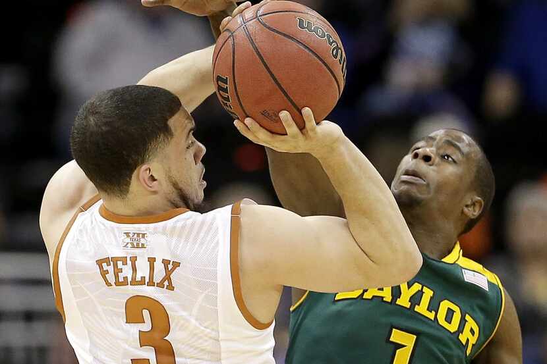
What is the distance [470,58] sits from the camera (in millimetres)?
20862

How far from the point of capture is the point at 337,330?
30.1ft

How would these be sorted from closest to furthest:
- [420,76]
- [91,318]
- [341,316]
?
[91,318] → [341,316] → [420,76]

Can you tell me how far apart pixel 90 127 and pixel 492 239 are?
39.2 ft

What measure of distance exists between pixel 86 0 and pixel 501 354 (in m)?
14.5

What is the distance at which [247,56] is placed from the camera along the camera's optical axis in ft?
24.5

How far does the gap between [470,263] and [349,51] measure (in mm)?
11320

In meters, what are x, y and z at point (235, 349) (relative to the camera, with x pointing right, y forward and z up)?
(-0.15, 7.45, -0.67)

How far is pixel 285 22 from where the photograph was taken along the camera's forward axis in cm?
758

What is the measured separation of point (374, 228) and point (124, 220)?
110 cm

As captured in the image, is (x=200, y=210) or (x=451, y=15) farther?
(x=451, y=15)

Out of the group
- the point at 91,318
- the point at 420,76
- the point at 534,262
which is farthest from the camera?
the point at 420,76

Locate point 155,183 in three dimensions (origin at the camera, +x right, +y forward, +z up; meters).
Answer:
(-0.48, 7.68, -0.01)

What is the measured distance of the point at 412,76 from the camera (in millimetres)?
19709

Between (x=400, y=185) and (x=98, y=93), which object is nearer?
(x=98, y=93)

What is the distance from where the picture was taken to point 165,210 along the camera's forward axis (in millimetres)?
7796

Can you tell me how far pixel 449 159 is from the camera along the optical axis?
32.3 ft

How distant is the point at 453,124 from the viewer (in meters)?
18.5

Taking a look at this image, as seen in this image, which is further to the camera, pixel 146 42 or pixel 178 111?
pixel 146 42

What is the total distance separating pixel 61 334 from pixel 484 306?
827cm

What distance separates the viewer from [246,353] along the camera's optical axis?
750cm

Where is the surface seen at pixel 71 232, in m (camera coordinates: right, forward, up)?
(-0.86, 7.99, -0.21)

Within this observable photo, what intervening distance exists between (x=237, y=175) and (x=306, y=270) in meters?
12.4
